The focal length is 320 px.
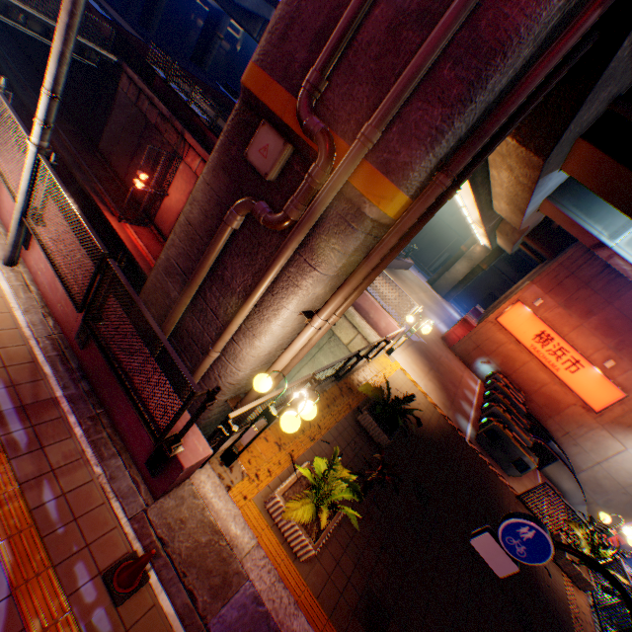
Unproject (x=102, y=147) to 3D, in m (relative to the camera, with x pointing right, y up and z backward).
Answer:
(-15.32, 12.06, -22.64)

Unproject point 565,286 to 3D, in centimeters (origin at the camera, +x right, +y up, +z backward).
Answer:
(1322, 154, -1675)

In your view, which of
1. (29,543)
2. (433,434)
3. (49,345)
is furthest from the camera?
(433,434)

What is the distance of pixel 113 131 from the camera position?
858 inches

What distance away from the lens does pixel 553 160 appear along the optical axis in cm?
618

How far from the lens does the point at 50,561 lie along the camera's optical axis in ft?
11.5

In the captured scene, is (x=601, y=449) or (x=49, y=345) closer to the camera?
(x=49, y=345)

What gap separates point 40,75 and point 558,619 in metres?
43.3

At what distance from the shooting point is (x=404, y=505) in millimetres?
7355

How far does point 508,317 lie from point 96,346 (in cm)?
1947

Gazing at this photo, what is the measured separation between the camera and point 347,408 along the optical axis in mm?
8633

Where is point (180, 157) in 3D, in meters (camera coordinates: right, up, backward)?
(-7.88, 9.20, -18.34)

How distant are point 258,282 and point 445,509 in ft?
25.6

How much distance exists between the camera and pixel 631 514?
1634cm

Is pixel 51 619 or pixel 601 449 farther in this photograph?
pixel 601 449

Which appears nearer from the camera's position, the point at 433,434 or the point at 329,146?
the point at 329,146

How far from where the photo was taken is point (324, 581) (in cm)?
500

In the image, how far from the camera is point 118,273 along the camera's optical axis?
3.99 meters

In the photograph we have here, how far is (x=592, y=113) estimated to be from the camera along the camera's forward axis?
5176 mm

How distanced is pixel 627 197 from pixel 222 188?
819 centimetres

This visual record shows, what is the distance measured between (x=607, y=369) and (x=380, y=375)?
13612mm

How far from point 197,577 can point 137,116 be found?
983 inches

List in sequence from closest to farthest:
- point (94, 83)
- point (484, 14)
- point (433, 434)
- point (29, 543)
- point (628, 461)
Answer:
point (484, 14), point (29, 543), point (433, 434), point (628, 461), point (94, 83)
